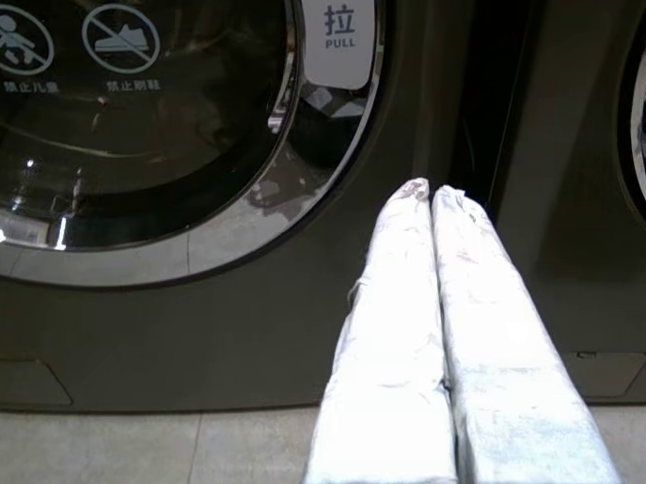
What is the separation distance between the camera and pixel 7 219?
0.581 m

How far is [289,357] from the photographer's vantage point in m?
0.749

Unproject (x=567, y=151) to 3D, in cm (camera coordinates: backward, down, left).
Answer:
(-51.3, -7.7, -20.9)

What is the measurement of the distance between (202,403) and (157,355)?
12.1 cm

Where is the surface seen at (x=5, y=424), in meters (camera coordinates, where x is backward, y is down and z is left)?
(-0.867, 0.247, 0.427)

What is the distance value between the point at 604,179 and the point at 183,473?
2.019 ft

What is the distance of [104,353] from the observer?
2.430ft

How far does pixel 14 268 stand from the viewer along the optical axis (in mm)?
609

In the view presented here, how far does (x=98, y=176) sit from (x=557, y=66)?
39.5cm

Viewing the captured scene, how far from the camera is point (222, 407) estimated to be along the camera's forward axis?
2.728ft

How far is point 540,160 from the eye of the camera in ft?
1.743

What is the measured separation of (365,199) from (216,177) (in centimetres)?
13.3

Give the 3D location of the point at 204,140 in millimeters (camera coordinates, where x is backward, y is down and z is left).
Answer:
(-523, -84, 97)

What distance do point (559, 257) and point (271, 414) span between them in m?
0.448

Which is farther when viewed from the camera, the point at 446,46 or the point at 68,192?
the point at 68,192

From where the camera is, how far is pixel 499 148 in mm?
560

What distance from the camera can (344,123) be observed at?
49.7cm

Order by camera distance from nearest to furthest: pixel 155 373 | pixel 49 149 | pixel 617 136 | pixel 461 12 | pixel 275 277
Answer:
pixel 461 12
pixel 617 136
pixel 49 149
pixel 275 277
pixel 155 373

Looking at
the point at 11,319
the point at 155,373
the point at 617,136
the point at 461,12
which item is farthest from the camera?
the point at 155,373

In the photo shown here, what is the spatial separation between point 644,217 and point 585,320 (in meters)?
0.171

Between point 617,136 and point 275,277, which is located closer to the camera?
point 617,136

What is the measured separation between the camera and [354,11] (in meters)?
0.430

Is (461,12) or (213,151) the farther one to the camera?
(213,151)
